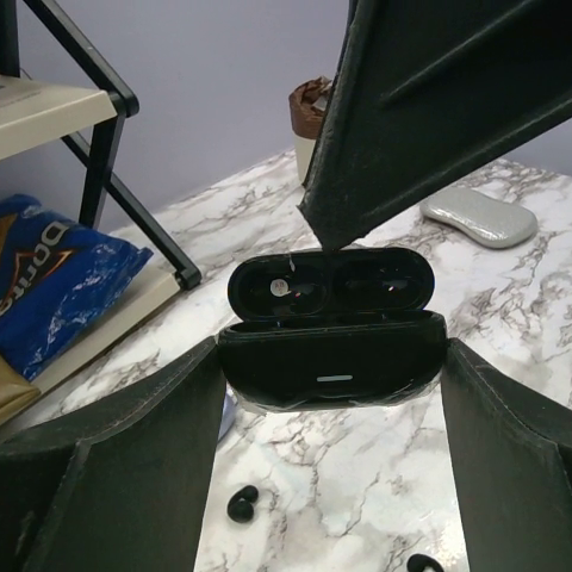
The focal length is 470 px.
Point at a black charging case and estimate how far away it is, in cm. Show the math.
Pixel: (336, 333)
Edge pixels: (219, 336), (444, 321)
Size in pixels = sqrt((444 - 219)^2 + (336 - 321)^2) = 225 px
Physical size ≈ 6.3 cm
Depth = focal length * physical size / size in pixels = 470 * 6.3 / 225 = 13.2 cm
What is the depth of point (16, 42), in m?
0.476
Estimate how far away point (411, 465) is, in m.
0.360
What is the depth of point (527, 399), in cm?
9.2
